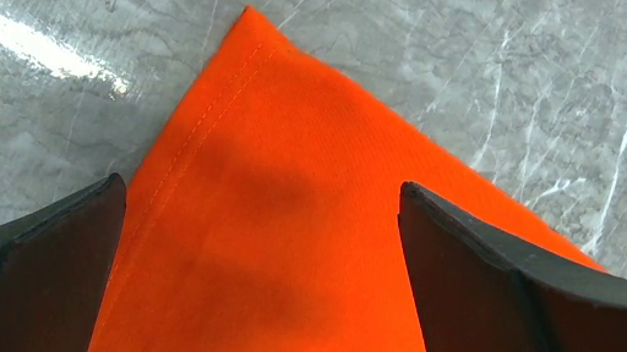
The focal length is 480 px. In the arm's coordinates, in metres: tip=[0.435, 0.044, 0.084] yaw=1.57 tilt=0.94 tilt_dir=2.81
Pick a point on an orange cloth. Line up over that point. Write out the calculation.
Orange cloth: pixel (260, 302)
Where the gripper would land: (203, 171)
Offset right in the picture ≈ 0.027 m
Offset up in the picture ≈ -0.062 m
Picture right, in the arm's axes = (cos(yaw), sin(yaw)) = (cos(1.57), sin(1.57)) = (0.001, 1.000)
Picture up, in the arm's axes = (-sin(yaw), cos(yaw)) = (-1.000, 0.001)
Move = offset right × picture right + offset up × picture up = 0.027 × (0.001, 1.000) + (-0.062) × (-1.000, 0.001) = (0.062, 0.027) m
New position = tip + move = (0.435, 0.044) + (0.062, 0.027) = (0.497, 0.071) m
Distance to move = √(0.062² + 0.027²) = 0.068 m
Already lined up (within 0.02 m)? 0.068 ≥ 0.02, so no
